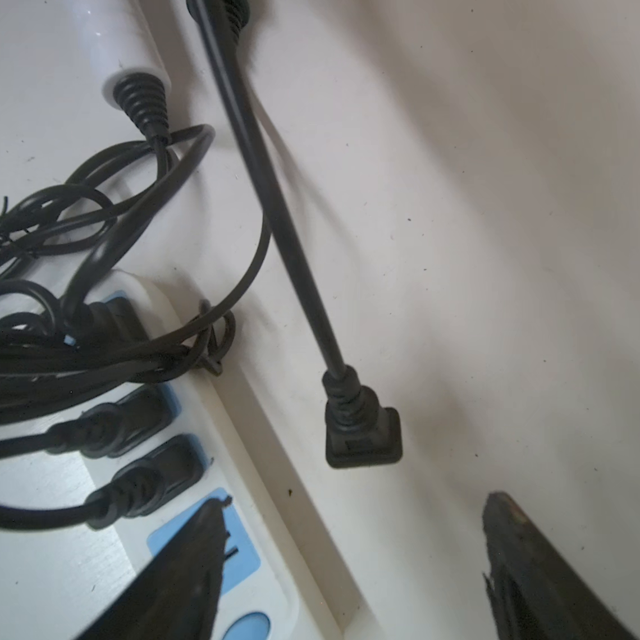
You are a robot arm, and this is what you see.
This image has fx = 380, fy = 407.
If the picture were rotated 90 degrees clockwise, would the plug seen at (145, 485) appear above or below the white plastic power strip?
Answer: Above
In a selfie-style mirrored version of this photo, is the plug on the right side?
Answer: Yes
